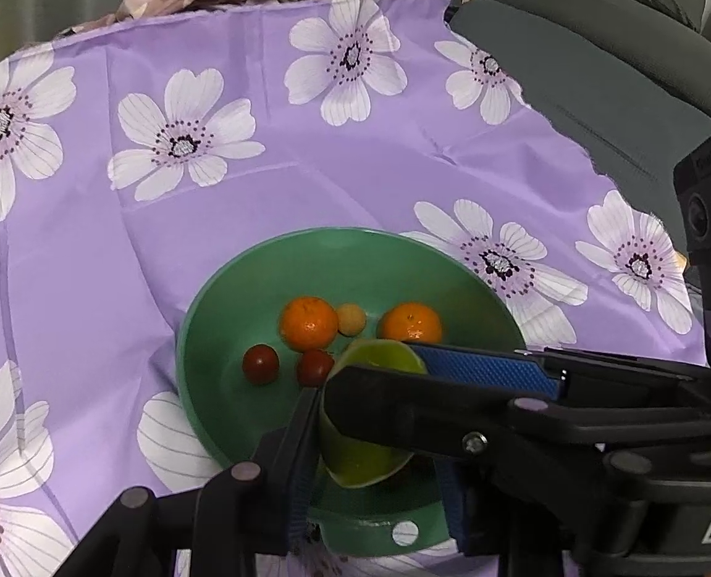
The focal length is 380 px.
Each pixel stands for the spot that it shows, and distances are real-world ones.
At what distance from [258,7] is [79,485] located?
0.628 meters

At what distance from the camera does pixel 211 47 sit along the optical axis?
1.461 ft

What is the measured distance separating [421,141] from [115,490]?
640mm

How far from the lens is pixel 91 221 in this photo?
35.7 centimetres

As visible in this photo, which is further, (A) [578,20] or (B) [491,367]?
(A) [578,20]

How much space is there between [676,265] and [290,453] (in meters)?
0.634

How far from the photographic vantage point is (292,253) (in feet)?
0.883

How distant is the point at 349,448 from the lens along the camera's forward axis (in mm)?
95

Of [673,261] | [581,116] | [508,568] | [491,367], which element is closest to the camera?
[508,568]

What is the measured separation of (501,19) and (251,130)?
58.8 cm

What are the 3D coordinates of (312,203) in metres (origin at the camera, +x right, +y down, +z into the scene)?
(-0.050, -0.098, 0.427)

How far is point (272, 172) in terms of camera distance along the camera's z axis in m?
0.463

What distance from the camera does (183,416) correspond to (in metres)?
0.201

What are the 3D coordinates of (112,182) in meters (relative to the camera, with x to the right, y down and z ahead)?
(-0.325, -0.142, 0.415)

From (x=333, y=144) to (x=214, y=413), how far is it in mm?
467

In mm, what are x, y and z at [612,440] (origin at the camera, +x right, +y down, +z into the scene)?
(43, 25, 49)

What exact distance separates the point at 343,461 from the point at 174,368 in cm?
17.9

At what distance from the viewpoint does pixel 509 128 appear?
573 mm

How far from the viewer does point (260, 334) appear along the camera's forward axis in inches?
10.71

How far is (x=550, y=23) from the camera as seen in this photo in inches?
23.17

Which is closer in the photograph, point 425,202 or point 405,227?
point 405,227

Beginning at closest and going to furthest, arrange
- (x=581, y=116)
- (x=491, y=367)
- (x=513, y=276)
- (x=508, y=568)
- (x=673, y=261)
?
(x=508, y=568), (x=491, y=367), (x=513, y=276), (x=673, y=261), (x=581, y=116)
